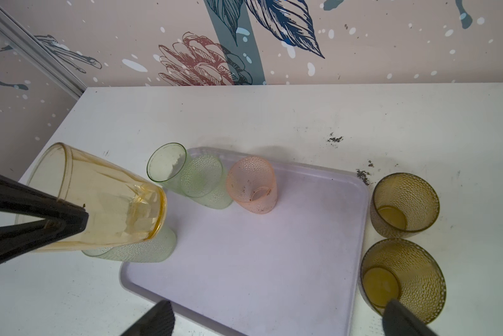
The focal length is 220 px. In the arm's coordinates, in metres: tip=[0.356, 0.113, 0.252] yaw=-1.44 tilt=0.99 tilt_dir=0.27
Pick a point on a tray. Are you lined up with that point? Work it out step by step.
Tray: at (259, 276)
Going straight down, the gripper lands at: (312, 312)
Gap right in the picture ≈ -0.078 m
Gap up in the picture ≈ 0.047 m
Picture right, in the arm's axes = (cos(yaw), sin(yaw)) = (cos(-1.44), sin(-1.44)) = (0.130, -0.991)
Picture up, in the arm's axes = (-sin(yaw), cos(yaw)) = (0.991, 0.130)
Move = gap right × picture right + gap up × picture up = -0.078 × (0.130, -0.991) + 0.047 × (0.991, 0.130) = (0.036, 0.083) m
New position = tip + move = (0.356, 0.113) + (0.036, 0.083) = (0.392, 0.196) m
Length of the move = √(0.036² + 0.083²) = 0.090 m
Lined up (within 0.02 m)? 0.090 ≥ 0.02, so no
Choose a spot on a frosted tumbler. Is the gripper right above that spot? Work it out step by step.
Frosted tumbler: at (123, 202)
Going straight down, the gripper lands at: (312, 312)
Gap right in the picture ≈ -0.149 m
Gap up in the picture ≈ 0.083 m
Picture right, in the arm's axes = (cos(yaw), sin(yaw)) = (cos(-1.44), sin(-1.44)) = (0.130, -0.991)
Picture up, in the arm's axes = (-sin(yaw), cos(yaw)) = (0.991, 0.130)
Move = gap right × picture right + gap up × picture up = -0.149 × (0.130, -0.991) + 0.083 × (0.991, 0.130) = (0.063, 0.158) m
New position = tip + move = (0.356, 0.113) + (0.063, 0.158) = (0.419, 0.271) m
Length of the move = √(0.063² + 0.158²) = 0.170 m
Lined up (within 0.02 m)? 0.170 ≥ 0.02, so no
